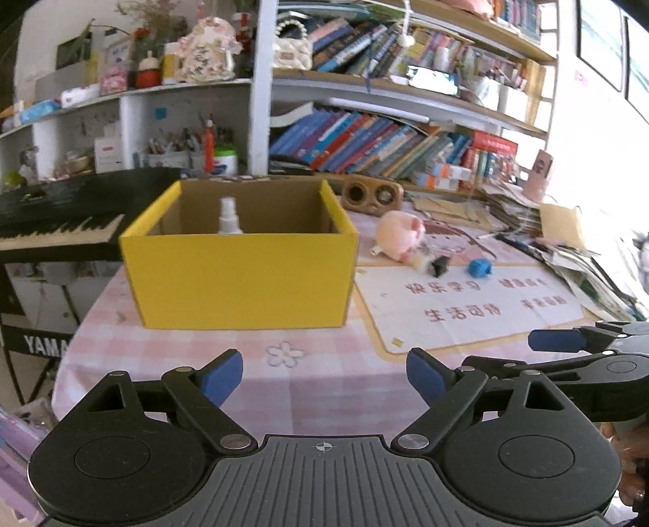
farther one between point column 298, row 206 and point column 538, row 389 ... Point column 298, row 206
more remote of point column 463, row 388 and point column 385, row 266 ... Point column 385, row 266
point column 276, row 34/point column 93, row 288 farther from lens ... Point column 93, row 288
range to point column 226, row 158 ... 0.765 m
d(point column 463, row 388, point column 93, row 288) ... 1.226 m
